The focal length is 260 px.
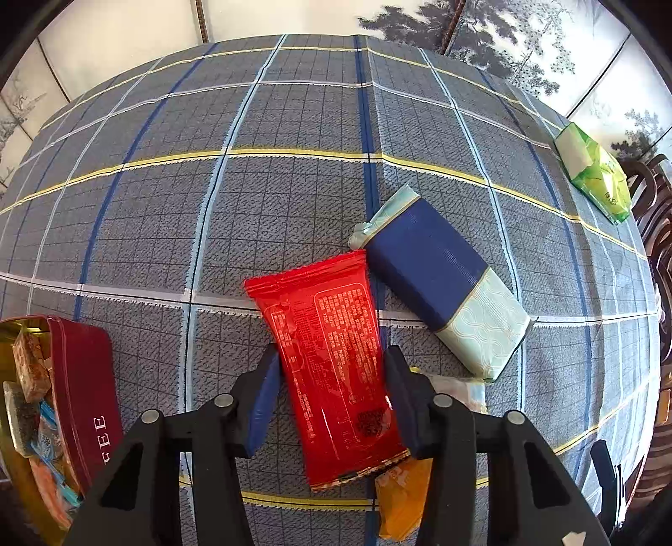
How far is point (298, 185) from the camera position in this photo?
15.4 cm

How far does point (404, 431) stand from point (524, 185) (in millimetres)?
236

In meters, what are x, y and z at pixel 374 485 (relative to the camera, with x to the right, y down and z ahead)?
(0.022, 0.108, 0.108)

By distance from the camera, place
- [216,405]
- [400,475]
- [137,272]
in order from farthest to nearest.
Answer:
1. [137,272]
2. [400,475]
3. [216,405]

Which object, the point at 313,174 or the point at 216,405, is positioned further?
the point at 313,174

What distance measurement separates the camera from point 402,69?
21.9 cm

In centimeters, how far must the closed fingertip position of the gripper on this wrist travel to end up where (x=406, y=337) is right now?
4.0

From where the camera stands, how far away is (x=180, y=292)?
12.8 centimetres

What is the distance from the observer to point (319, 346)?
0.114 meters

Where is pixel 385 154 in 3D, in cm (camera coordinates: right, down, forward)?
(3.7, -9.4, 16.6)

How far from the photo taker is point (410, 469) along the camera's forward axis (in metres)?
0.094

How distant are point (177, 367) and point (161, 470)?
0.082 meters

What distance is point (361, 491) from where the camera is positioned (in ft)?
0.350

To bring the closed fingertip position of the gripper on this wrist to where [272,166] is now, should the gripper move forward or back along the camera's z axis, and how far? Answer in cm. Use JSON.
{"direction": "forward", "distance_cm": 2.6}

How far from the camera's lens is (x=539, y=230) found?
0.167m

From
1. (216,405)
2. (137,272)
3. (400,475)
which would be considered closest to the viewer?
(216,405)

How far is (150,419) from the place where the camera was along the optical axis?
2.37 inches

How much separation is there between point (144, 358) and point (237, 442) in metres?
0.097

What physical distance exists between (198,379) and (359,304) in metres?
0.092

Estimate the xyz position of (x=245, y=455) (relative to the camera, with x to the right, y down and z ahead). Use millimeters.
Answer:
(-27, 51, 62)

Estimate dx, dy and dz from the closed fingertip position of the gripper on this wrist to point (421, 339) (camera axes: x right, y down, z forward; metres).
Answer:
(0.048, -0.005, 0.003)

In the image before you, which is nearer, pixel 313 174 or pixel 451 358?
pixel 451 358

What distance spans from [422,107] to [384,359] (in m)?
0.228

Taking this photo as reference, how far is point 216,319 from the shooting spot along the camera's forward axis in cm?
12.7

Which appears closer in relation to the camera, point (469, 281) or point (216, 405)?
point (216, 405)

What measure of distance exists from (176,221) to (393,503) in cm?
19.9

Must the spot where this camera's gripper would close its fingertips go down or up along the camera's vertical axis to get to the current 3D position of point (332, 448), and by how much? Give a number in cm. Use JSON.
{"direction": "down", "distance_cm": 4.0}
